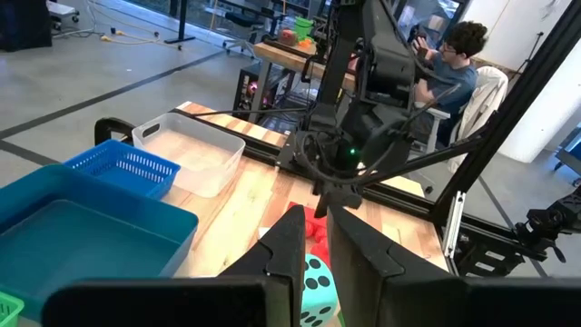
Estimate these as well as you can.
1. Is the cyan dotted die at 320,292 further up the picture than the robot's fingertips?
no
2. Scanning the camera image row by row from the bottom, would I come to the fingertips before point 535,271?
no
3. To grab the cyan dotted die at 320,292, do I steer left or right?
right
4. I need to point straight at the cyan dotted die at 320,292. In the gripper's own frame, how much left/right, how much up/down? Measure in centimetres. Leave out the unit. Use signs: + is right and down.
[2.5, 22.6]
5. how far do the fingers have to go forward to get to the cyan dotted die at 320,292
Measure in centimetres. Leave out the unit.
20.3
